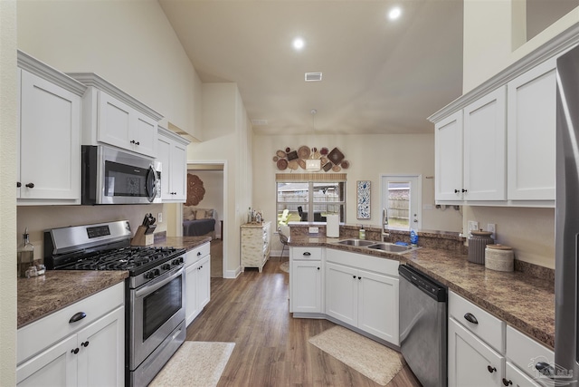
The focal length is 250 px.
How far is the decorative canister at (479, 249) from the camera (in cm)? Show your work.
Endpoints: (480, 230), (481, 265)
Actual size: about 26.7 cm
Size in the image = sqrt((481 - 480)^2 + (265 - 230)^2) = 35 px
Depth = focal length * actual size / size in the image = 250 * 26.7 / 35 = 190.7 cm
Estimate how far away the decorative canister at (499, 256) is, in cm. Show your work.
Endpoints: (484, 258), (514, 258)
Actual size: about 20.5 cm
Size in the image = 514 - 484 = 30 px
Depth = focal length * actual size / size in the image = 250 * 20.5 / 30 = 170.8 cm
